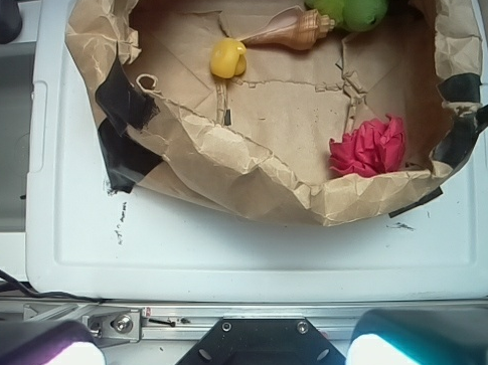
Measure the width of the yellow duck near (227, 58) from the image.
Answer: 2.8 centimetres
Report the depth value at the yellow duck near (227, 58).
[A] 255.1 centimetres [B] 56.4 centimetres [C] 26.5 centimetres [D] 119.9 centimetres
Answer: [C]
